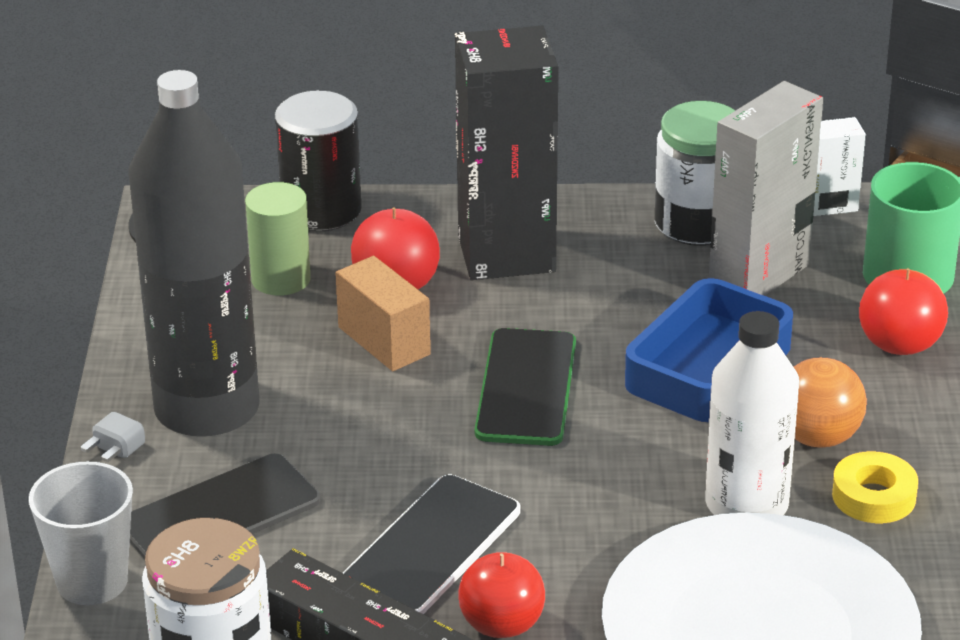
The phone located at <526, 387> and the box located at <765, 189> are one foot apart.
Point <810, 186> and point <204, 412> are two feet apart.
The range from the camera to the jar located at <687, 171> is seven feet.
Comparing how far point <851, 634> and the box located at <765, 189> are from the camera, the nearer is point <851, 634>.
